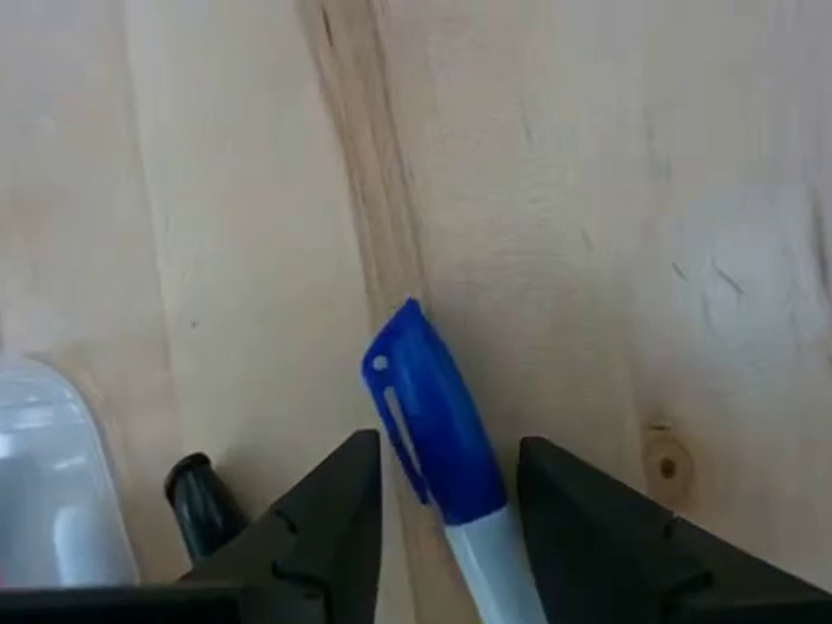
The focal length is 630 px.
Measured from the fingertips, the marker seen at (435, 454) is 10 millimeters away.
